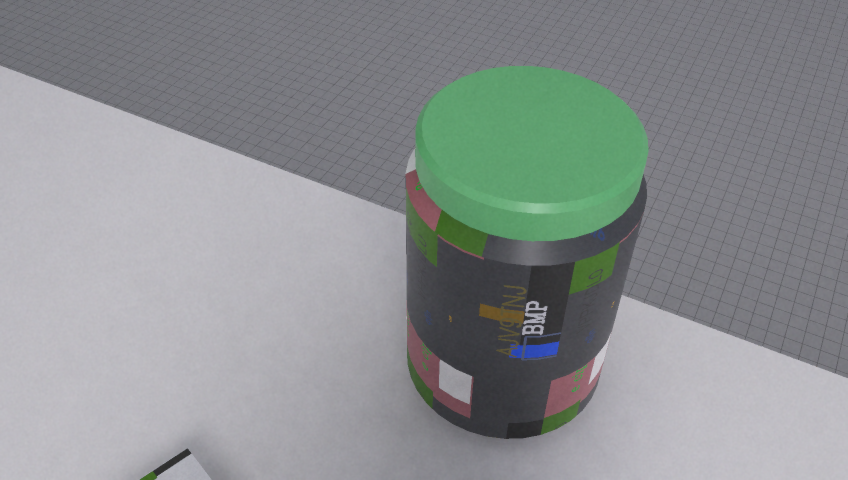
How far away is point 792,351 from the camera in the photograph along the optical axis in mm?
1154

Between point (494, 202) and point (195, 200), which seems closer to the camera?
point (494, 202)

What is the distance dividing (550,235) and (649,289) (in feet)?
3.382

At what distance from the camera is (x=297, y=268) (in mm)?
382

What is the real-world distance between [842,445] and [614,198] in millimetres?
158

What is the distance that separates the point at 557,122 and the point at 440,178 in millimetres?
44

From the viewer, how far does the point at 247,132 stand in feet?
4.837

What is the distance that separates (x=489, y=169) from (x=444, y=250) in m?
0.029

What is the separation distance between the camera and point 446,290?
0.270 meters

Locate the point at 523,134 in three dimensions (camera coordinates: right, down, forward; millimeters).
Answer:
(30, -32, 258)

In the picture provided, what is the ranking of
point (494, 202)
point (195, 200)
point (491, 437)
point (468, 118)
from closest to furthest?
point (494, 202) → point (468, 118) → point (491, 437) → point (195, 200)

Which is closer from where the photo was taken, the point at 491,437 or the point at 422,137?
the point at 422,137

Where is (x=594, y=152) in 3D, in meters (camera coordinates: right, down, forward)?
(0.051, -0.026, 0.253)

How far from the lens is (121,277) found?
0.377 m

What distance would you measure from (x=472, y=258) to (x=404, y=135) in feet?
4.053

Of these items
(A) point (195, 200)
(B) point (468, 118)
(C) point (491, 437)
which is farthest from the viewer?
(A) point (195, 200)

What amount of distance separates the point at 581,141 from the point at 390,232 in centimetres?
15.8

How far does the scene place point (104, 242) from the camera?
0.392 meters

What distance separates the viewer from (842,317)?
1.196 metres

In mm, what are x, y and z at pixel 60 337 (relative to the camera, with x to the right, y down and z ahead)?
(-151, 41, 353)

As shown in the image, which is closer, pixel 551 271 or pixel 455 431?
pixel 551 271

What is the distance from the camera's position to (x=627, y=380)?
34.1 centimetres

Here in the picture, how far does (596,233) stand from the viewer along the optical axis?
251 millimetres
